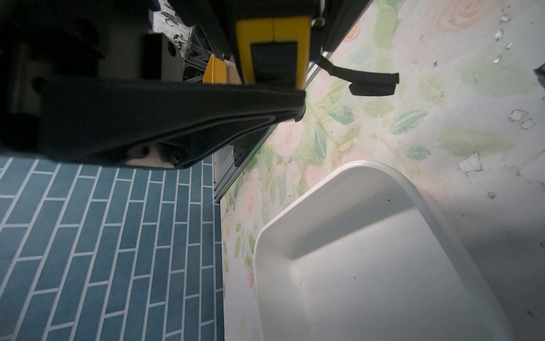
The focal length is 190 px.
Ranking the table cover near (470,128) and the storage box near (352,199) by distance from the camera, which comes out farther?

The storage box

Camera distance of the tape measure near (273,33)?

Roughly 7.3 cm

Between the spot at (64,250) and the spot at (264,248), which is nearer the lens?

The spot at (264,248)

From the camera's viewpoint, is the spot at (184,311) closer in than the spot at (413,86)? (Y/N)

N

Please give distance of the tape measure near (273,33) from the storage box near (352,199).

Roughly 19.5 cm

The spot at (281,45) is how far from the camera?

Roughly 7.6 cm

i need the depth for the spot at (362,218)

Roughly 21.8 cm

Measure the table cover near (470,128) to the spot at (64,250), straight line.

Roughly 74.3 cm

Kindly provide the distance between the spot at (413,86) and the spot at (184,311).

Roughly 65.0 cm

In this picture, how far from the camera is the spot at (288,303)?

Roughly 26.2 cm

